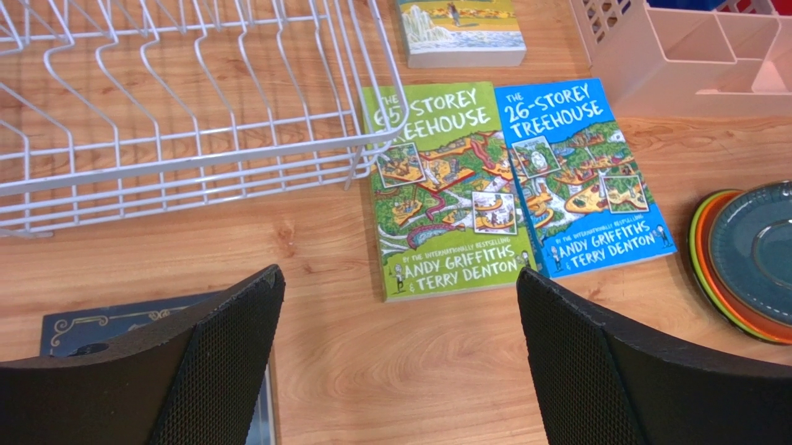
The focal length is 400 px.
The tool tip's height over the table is 19.0 cm.
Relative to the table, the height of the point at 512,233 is 2.6 cm.
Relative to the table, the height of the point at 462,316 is 0.0 cm.
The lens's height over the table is 33.5 cm.
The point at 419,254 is 2.4 cm above the table.
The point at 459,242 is 2.5 cm above the table.
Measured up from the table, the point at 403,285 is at 2.5 cm.
